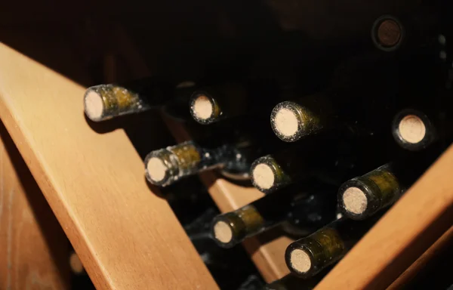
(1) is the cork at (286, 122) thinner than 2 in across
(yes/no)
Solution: Yes
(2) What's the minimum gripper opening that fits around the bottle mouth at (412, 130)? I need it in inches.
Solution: Roughly 1.2 in
